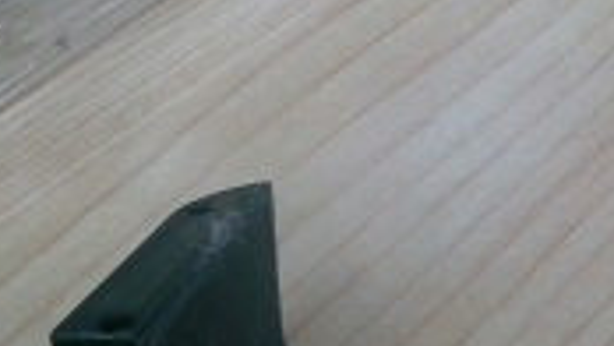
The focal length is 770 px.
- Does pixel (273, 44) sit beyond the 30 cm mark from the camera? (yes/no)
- No.
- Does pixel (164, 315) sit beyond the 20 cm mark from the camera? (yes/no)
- No.
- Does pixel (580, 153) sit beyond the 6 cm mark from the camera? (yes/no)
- Yes.
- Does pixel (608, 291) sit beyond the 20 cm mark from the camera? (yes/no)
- No.
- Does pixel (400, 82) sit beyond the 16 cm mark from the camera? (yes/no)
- No.
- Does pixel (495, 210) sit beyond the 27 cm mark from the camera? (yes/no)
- No.
